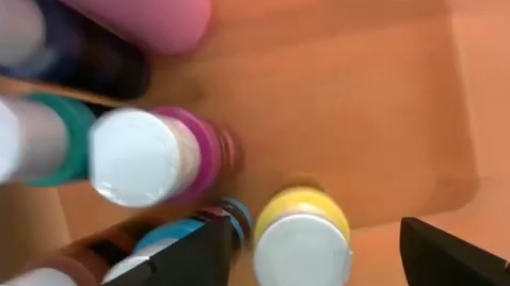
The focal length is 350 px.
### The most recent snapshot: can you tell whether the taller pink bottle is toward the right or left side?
Left.

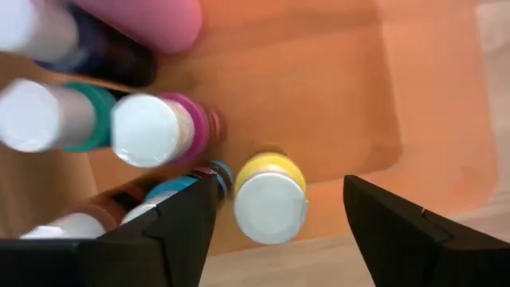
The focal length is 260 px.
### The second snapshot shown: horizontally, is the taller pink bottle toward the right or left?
Left.

